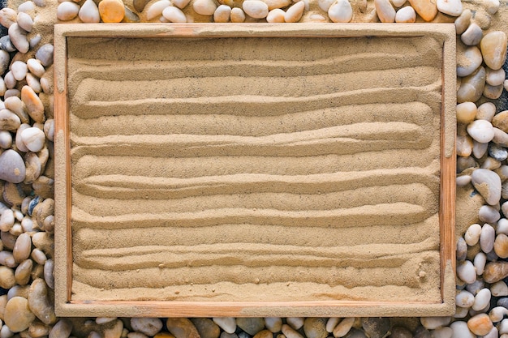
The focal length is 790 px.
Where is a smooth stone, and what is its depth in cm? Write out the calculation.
Pixel: (487, 185)
Opposite edges: (477, 169), (498, 202)
Size in the image = √((498 - 477)² + (202 - 169)²) = 39 px
Actual size ≈ 4.1 cm
Depth = focal length · actual size / size in the image = 790 · 4.1 / 39 = 83.1 cm
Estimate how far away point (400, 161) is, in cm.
84.1
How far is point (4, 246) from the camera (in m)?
0.859
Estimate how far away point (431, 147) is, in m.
0.841
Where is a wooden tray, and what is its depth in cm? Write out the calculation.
Pixel: (256, 169)
Opposite edges: (58, 169), (454, 169)
Size in the image = 454 - 58 = 396 px
Actual size ≈ 42.2 cm
Depth = focal length · actual size / size in the image = 790 · 42.2 / 396 = 84.2 cm
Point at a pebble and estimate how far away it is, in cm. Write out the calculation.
Pixel: (471, 86)
Opposite edges: (460, 102), (484, 68)
Size in the image = √((484 - 460)² + (102 - 68)²) = 42 px
Actual size ≈ 4.5 cm
Depth = focal length · actual size / size in the image = 790 · 4.5 / 42 = 84.6 cm
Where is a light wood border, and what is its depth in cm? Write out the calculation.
Pixel: (272, 305)
Opposite edges: (58, 176), (454, 176)
Size in the image = 454 - 58 = 396 px
Actual size ≈ 41.6 cm
Depth = focal length · actual size / size in the image = 790 · 41.6 / 396 = 83.0 cm
